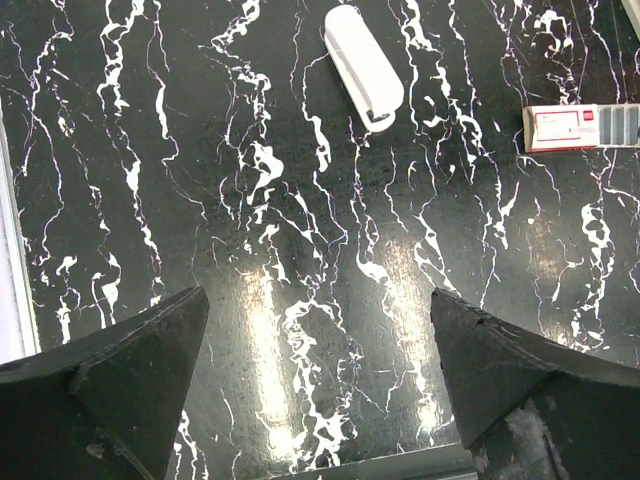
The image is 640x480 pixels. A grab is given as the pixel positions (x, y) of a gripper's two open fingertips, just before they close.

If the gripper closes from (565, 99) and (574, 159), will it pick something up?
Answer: Yes

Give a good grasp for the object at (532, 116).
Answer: [[554, 97], [560, 162]]

